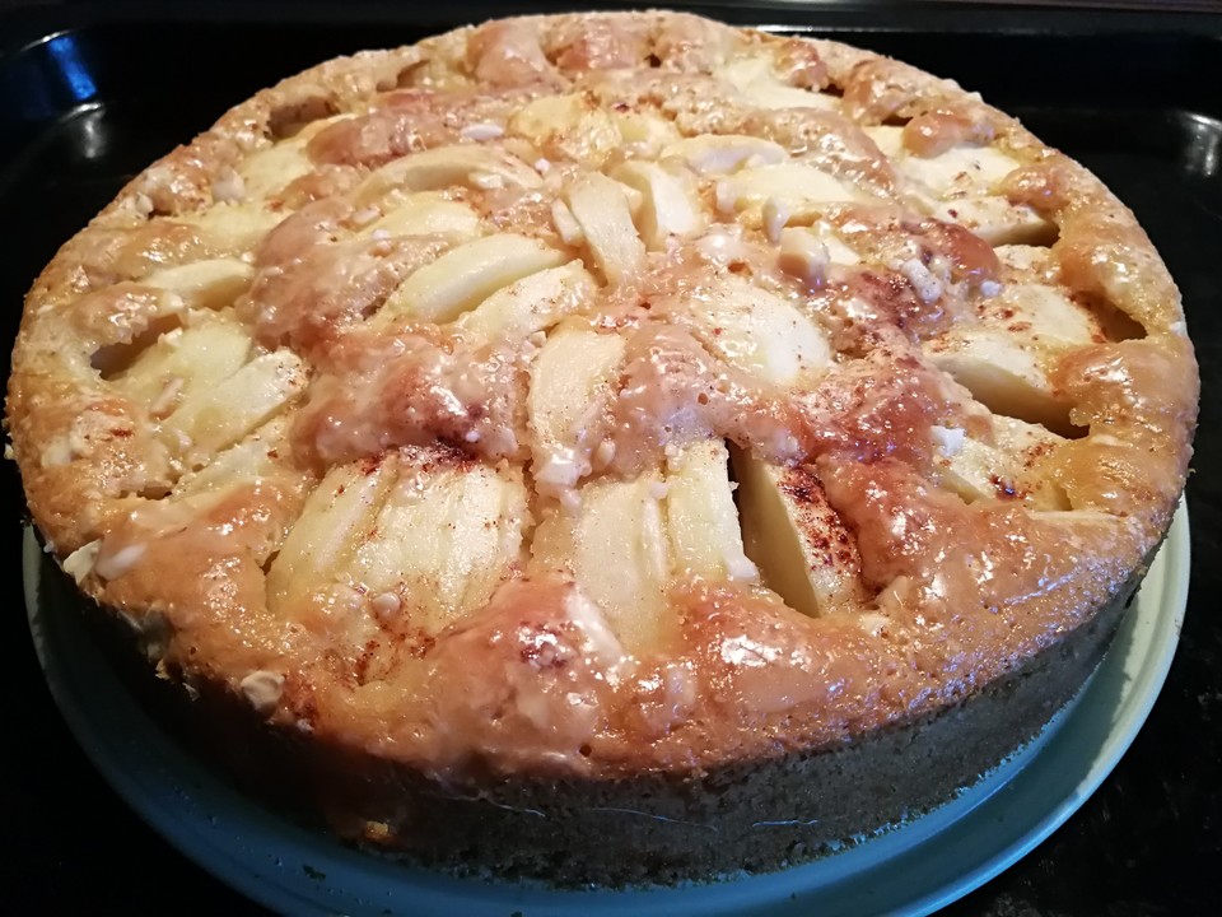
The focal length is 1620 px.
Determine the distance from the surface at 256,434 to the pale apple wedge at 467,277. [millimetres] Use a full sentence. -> The direct distance between the surface at 256,434 and the pale apple wedge at 467,277 works out to 64mm.
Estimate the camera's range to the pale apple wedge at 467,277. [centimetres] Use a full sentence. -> The camera sees the pale apple wedge at 467,277 at a depth of 39.8cm.
